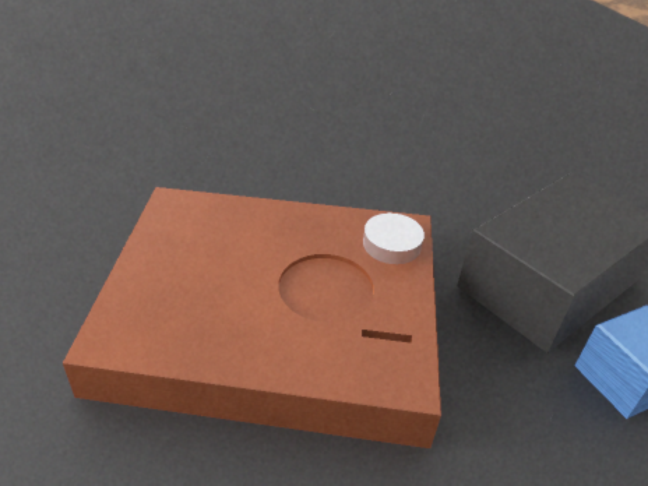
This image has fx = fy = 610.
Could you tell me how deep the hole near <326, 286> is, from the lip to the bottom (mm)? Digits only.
3

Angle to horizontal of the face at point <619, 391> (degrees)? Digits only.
90

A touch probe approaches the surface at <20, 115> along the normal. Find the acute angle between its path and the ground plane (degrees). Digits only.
90

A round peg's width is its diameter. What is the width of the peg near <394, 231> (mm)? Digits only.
34

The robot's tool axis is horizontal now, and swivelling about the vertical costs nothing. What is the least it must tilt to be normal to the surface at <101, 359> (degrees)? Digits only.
89

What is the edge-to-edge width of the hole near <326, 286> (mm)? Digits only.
53

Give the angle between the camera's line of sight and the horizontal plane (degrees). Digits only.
41

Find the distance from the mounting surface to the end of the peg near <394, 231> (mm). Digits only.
10

